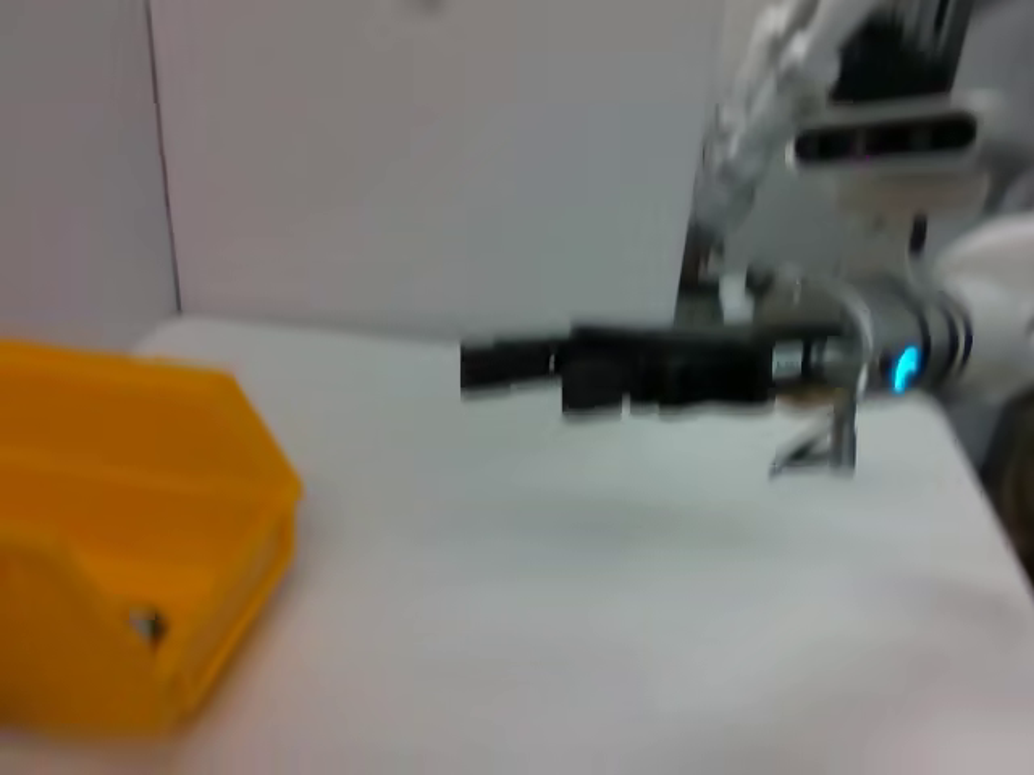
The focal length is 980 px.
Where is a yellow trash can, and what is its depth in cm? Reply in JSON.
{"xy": [130, 549], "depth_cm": 50.7}
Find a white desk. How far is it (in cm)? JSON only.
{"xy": [566, 614], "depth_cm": 49.9}
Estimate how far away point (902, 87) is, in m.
1.777
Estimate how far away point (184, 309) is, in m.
0.816
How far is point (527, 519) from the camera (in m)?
0.572
